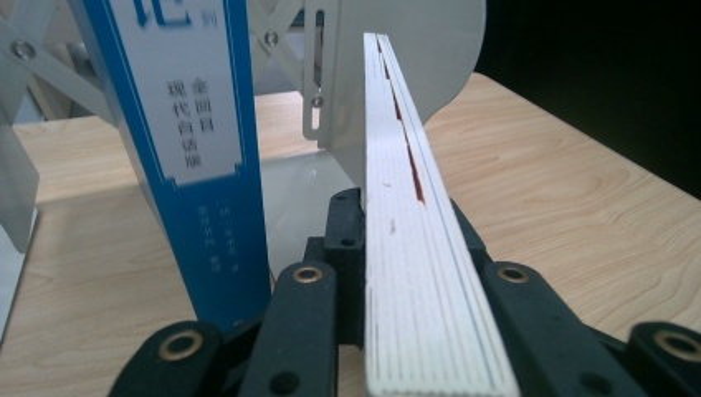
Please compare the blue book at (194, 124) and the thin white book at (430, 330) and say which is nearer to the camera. The thin white book is nearer.
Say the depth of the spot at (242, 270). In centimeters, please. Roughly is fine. Somewhere near 12cm.
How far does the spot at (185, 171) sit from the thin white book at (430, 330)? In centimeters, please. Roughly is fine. My estimate is 7cm.
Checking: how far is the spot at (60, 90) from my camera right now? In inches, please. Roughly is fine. It's roughly 8in from the lens.
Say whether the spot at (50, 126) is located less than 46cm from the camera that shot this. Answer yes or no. Yes.
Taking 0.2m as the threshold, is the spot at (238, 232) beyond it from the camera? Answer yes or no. No.
